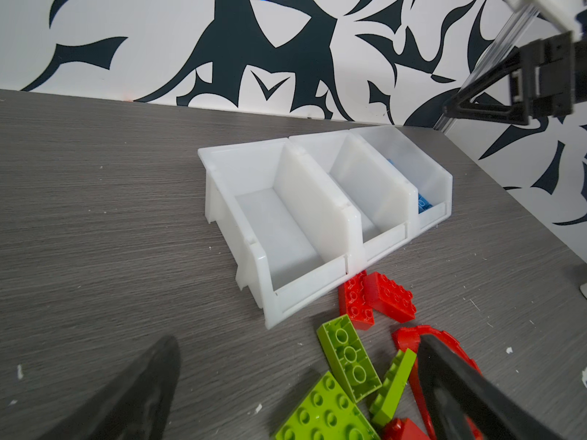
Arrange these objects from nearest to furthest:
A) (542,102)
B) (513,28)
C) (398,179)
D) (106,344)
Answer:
(106,344)
(542,102)
(398,179)
(513,28)

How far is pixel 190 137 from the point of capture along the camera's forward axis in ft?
1.32

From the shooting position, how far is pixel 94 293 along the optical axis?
0.750 ft

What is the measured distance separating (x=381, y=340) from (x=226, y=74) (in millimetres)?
494

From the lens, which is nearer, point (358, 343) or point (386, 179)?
point (358, 343)

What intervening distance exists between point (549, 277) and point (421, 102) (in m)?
0.49

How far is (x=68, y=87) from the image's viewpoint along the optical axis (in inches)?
15.98

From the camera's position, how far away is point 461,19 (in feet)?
1.82

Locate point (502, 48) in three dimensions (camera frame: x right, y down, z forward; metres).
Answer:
(0.547, -0.420, 0.624)

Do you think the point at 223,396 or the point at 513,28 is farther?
the point at 513,28

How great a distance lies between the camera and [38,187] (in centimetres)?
27.7

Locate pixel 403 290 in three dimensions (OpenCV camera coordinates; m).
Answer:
(0.132, 0.079, 0.299)

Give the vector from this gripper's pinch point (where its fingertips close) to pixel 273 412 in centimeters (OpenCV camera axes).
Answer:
(-1.6, 10.3, 11.6)

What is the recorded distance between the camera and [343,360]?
0.23 m

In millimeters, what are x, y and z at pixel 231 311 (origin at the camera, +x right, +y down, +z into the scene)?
(-62, 86, 252)

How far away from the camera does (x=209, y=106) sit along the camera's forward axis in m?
0.50

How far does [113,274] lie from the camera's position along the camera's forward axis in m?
0.24

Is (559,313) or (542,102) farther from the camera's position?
(559,313)

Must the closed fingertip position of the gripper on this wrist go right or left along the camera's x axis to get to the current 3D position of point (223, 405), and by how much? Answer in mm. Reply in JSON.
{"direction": "left", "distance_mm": 56}

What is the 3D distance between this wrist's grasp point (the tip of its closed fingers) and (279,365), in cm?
16.1

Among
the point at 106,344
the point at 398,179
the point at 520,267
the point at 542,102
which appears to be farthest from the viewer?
the point at 520,267

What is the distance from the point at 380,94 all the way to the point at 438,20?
17.9 centimetres

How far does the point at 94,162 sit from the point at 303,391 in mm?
355

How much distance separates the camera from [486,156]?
2.241 feet

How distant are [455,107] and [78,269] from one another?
1.413ft

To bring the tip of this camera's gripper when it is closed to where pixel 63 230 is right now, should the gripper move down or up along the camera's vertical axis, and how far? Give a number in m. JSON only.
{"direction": "up", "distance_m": 0.037}

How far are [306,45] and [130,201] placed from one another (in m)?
0.42
